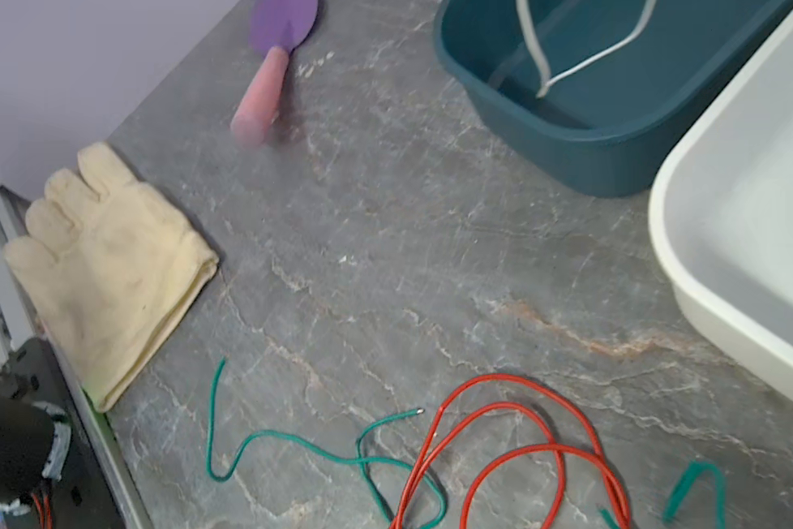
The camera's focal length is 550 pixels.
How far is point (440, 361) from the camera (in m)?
0.311
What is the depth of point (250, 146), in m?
0.414
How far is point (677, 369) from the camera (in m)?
0.264
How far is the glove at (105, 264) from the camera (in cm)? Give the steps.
Real span: about 14.0 cm
Endpoints: (45, 331), (166, 198)
Apparent span = sqrt((166 - 45)^2 + (331 - 198)^2) = 180 px
Depth = focal length * real span / apparent span = 550 * 14.0 / 180 = 42.8 cm
